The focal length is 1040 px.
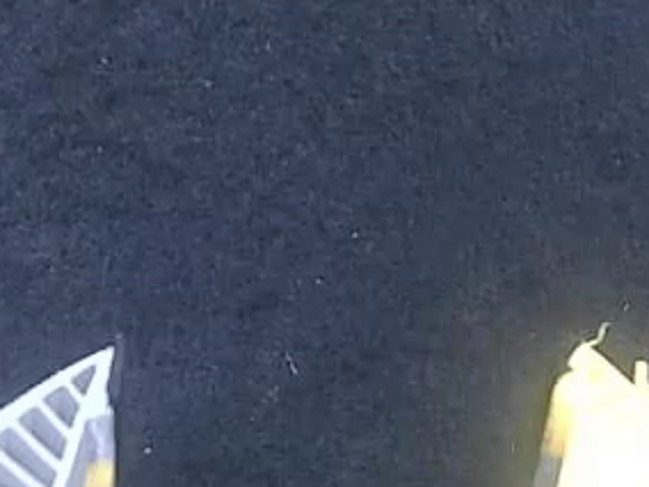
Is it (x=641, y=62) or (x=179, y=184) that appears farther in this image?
(x=641, y=62)

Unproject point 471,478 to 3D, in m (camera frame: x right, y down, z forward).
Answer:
(0.027, 0.044, 0.199)

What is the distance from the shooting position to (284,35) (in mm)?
215

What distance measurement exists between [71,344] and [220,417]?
29 millimetres

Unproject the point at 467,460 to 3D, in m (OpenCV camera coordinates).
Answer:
(0.027, 0.041, 0.200)

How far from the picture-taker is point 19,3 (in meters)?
0.19

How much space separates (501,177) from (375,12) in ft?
0.15

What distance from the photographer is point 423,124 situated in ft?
0.74

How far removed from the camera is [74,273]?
17.6 centimetres

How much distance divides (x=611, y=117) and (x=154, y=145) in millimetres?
118

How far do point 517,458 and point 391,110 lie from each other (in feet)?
0.25

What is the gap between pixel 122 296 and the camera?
0.18 meters

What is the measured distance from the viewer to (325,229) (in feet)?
0.67

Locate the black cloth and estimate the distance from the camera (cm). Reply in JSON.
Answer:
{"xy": [113, 35], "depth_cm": 19.5}

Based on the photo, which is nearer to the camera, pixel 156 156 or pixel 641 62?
pixel 156 156

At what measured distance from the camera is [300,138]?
0.21 meters

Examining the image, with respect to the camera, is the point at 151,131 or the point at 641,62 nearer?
the point at 151,131

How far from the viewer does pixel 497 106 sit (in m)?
0.24
